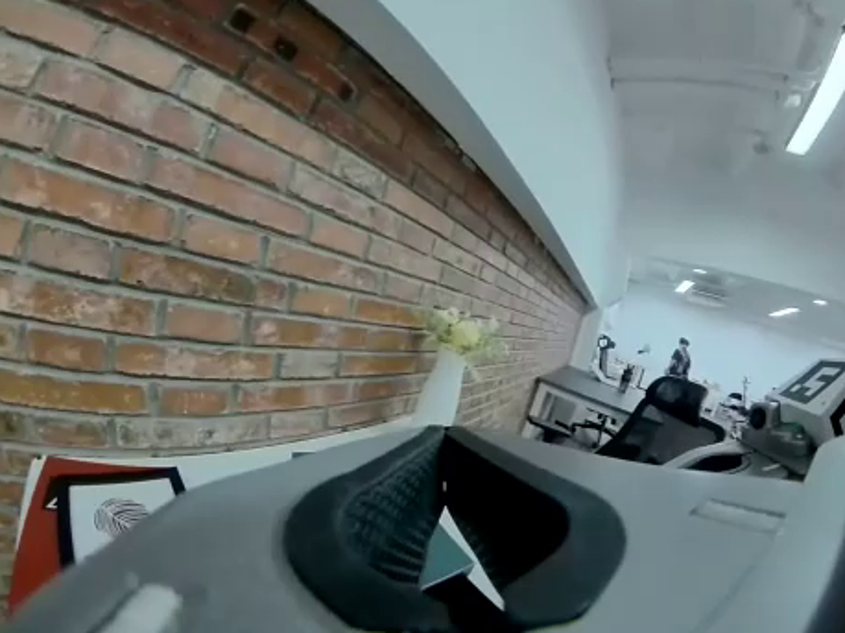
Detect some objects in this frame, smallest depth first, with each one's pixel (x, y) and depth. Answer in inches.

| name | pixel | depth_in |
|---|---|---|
| white flower vase | [438, 401] | 23.2 |
| black office chair | [668, 421] | 36.9 |
| grey desk | [576, 386] | 68.4 |

